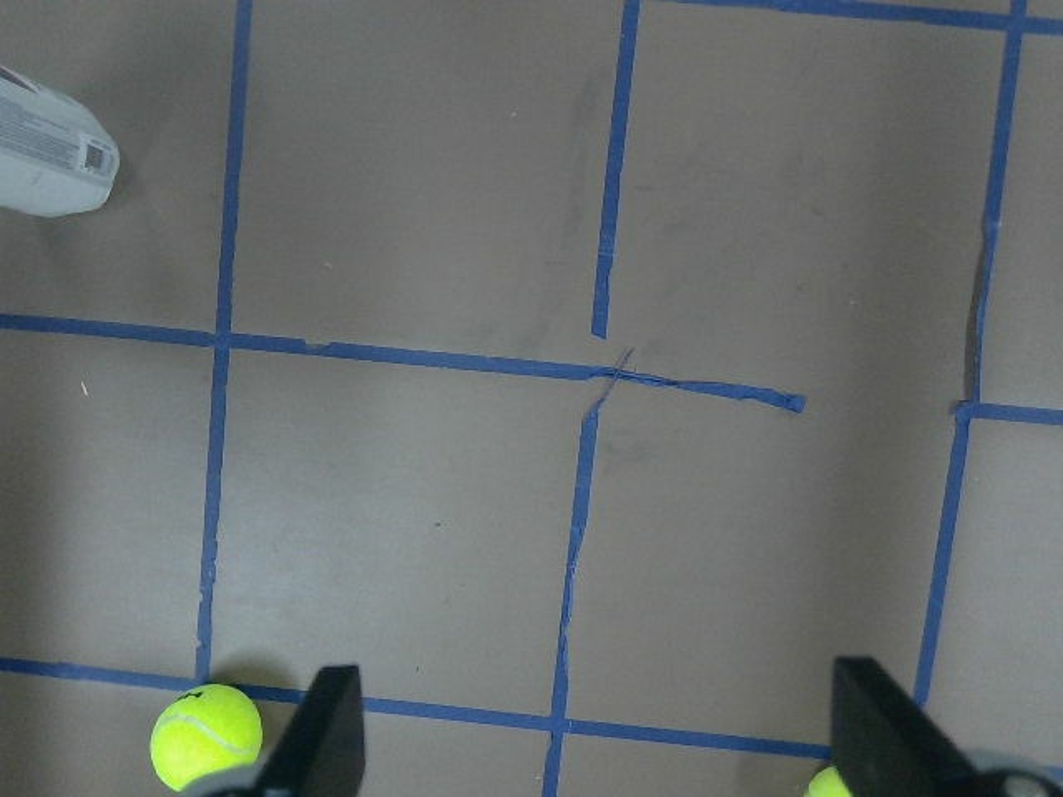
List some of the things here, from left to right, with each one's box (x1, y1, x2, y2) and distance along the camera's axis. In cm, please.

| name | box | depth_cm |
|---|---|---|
| white plastic bottle | [0, 66, 120, 218] | 43.2 |
| yellow-green tennis ball | [149, 684, 262, 792] | 47.9 |

